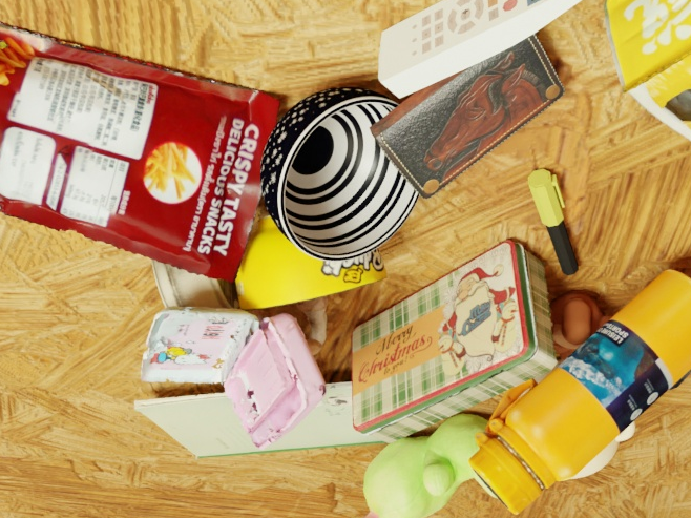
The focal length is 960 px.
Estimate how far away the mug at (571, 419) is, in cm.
96.0
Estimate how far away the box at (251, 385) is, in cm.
78.4
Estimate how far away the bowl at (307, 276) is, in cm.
75.4
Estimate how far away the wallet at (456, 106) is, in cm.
64.6
